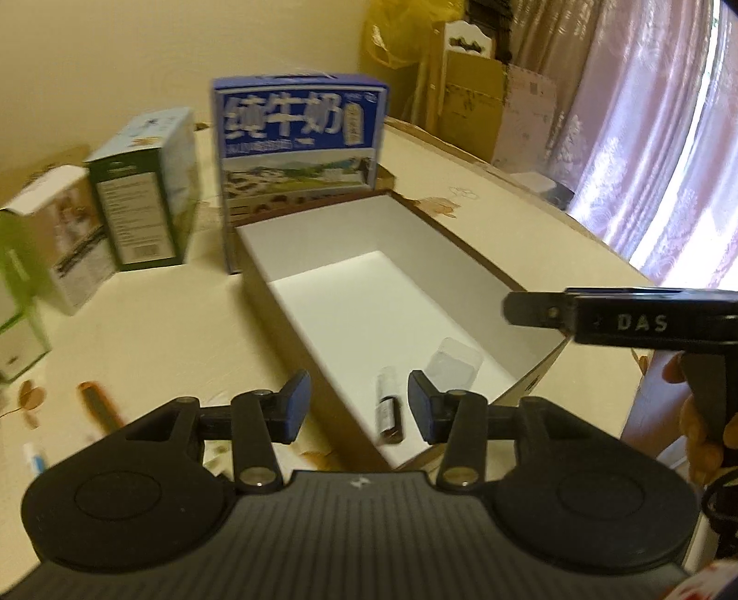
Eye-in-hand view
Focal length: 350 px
closest to lens, the spot at pixel 551,105 or the spot at pixel 286,362 - The spot at pixel 286,362.
camera-to-spot at pixel 254,125 distance - 364 mm.
line length the spot at pixel 487,197 to the spot at pixel 551,105 - 681 mm.
the spot at pixel 310,248 camera depth - 498 mm.
the spot at pixel 487,197 vs the spot at pixel 272,136 farther - The spot at pixel 487,197.
the spot at pixel 242,369 distance from lens - 385 mm.
